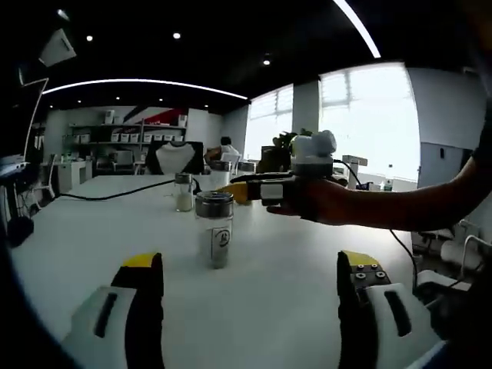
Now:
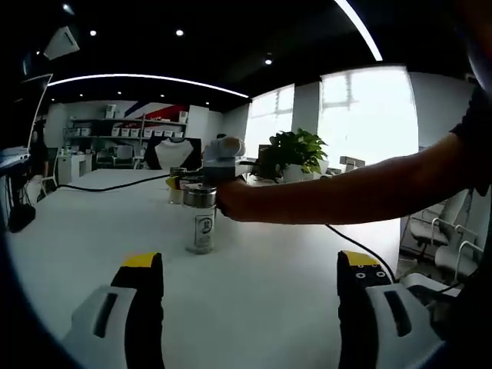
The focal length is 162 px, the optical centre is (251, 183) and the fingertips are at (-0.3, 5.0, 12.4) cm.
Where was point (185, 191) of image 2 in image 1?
[198, 201]
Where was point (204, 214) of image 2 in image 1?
[221, 226]
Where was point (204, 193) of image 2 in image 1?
[219, 203]
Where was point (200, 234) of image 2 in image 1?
[217, 248]
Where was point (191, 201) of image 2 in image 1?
[205, 212]
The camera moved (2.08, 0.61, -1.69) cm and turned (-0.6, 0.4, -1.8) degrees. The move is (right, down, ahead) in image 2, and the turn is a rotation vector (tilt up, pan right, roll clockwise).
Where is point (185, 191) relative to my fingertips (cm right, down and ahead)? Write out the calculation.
Same point in image 1: (198, 201)
Lens distortion: too large to triangulate
Estimated depth ≈ 18.0 cm
Right of the camera ≈ -7.7 cm
Down from the camera ≈ 0.9 cm
Offset = (right, down, depth) − fingertips = (-7.7, 0.9, 18.0) − (-0.3, 5.0, 12.4) = (-7.4, -4.1, 5.6) cm
Between the fingers? no
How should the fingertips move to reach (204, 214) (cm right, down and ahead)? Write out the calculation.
Same point in image 1: (221, 226)
Lens distortion: small
With the camera's turn undone = (221, 226) rotated by (0.6, -0.4, 1.8) degrees = (219, 223)
Shift in x = 219 − 204 = 15 px
Pixels from centre = 219 − 251 = -32 px
Depth = (focal length × move right − pixels from centre × move ahead) / shift = (162 × 2.08 − (-32) × (-1.69)) / 15 = (336.96 − 54.08) / 15 = 282.88 / 15 = 18.9 cm
Right of the camera ≈ -5.6 cm
Down from the camera ≈ 3.8 cm
Offset = (right, down, depth) − fingertips = (-5.6, 3.8, 18.9) − (-0.3, 5.0, 12.4) = (-5.3, -1.2, 6.5) cm
Between the fingers? no
